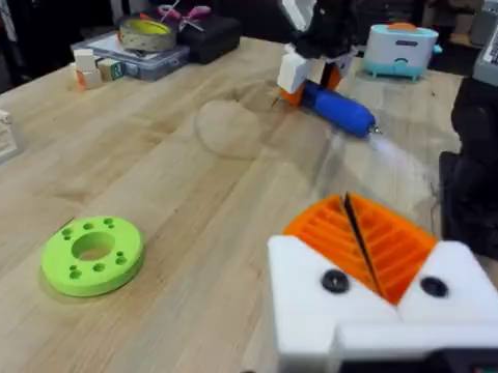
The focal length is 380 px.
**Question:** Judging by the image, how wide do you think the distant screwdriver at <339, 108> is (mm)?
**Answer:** 44 millimeters

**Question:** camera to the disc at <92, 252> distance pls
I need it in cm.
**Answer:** 36.5 centimeters

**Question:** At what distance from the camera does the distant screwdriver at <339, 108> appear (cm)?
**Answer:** 58.3 centimeters

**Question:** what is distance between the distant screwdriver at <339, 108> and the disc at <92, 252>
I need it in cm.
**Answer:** 40.7 centimeters

